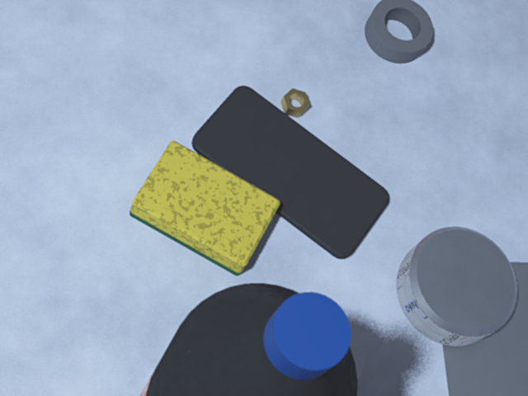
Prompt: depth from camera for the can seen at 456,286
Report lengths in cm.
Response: 68.5

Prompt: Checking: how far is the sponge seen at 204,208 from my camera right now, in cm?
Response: 67.4

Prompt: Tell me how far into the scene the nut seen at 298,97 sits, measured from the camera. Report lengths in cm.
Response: 75.3

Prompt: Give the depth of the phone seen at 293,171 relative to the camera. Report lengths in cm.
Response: 72.2

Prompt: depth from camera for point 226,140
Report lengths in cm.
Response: 71.9

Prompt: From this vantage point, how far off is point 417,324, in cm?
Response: 69.3

